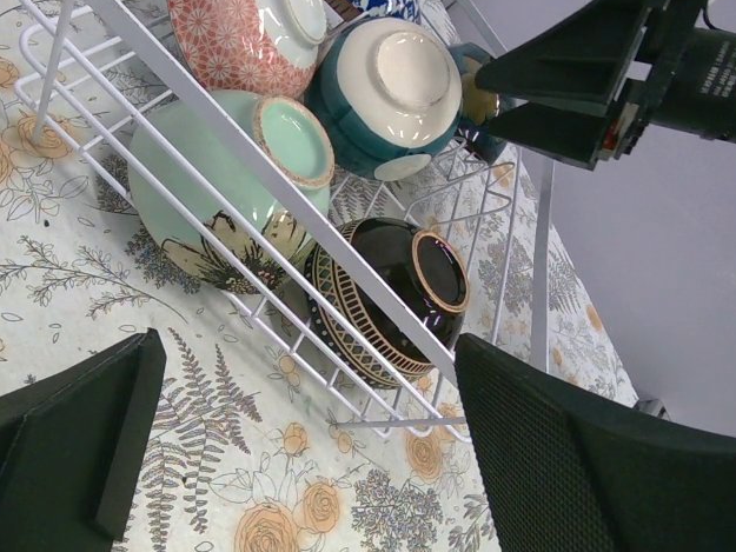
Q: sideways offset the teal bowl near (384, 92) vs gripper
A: It's 0.048 meters to the right.
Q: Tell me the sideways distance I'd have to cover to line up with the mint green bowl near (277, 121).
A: Probably 0.015 meters to the left.
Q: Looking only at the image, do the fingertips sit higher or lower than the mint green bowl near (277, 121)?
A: The fingertips are lower in the image.
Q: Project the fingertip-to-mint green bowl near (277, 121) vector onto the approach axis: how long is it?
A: 0.139 meters.
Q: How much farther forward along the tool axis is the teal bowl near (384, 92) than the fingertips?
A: I'd say 0.216 meters.
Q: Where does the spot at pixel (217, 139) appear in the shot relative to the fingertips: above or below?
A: The spot at pixel (217, 139) appears above the fingertips in the shot.
